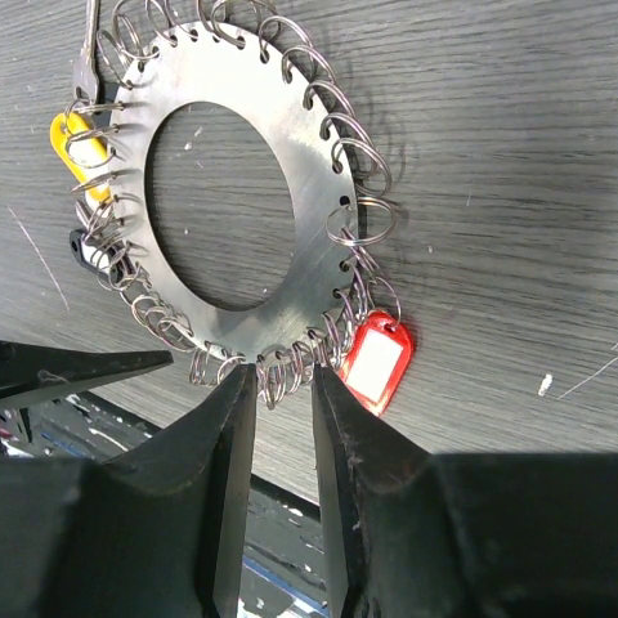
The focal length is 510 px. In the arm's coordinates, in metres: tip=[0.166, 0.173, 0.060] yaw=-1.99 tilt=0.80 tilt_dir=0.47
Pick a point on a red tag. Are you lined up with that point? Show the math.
Red tag: pixel (372, 370)
Spot straight below the gripper: (363, 325)
Error right in the image: about 0.005 m
Error up in the image: about -0.018 m
Image right, in the arm's axes = (cos(yaw), sin(yaw)) = (cos(-1.99), sin(-1.99)) = (-0.407, -0.913)
Image up, in the arm's axes = (-sin(yaw), cos(yaw)) = (0.913, -0.407)
Move = error right * image right + error up * image up = 0.005 * (-0.407, -0.913) + (-0.018) * (0.913, -0.407) = (-0.018, 0.003) m
Target = tip + move = (0.166, 0.173) + (-0.018, 0.003) = (0.148, 0.176) m
Length of the move = sqrt((-0.018)^2 + 0.003^2) = 0.018 m
Lined up (within 0.02 m)? 0.018 < 0.02, so yes
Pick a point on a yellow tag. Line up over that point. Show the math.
Yellow tag: pixel (89, 151)
Spot straight below the gripper: (363, 325)
Error right in the image: about -0.152 m
Error up in the image: about 0.052 m
Image right, in the arm's axes = (cos(yaw), sin(yaw)) = (cos(-1.99), sin(-1.99)) = (-0.407, -0.913)
Image up, in the arm's axes = (-sin(yaw), cos(yaw)) = (0.913, -0.407)
Move = error right * image right + error up * image up = -0.152 * (-0.407, -0.913) + 0.052 * (0.913, -0.407) = (0.109, 0.118) m
Target = tip + move = (0.166, 0.173) + (0.109, 0.118) = (0.275, 0.291) m
Length of the move = sqrt(0.109^2 + 0.118^2) = 0.161 m
Lined up to begin with (within 0.02 m)? 0.161 >= 0.02, so no
